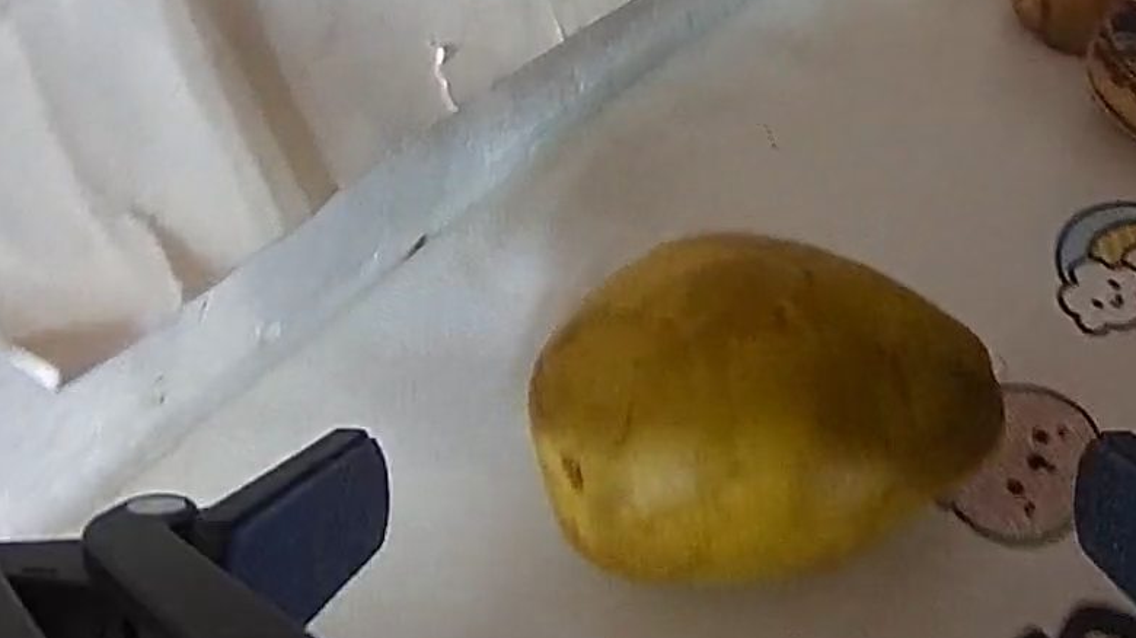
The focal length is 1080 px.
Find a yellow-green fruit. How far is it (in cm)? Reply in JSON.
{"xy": [749, 407], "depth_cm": 13.8}
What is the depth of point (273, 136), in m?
0.158
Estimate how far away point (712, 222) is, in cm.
23.7
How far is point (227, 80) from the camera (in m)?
0.151
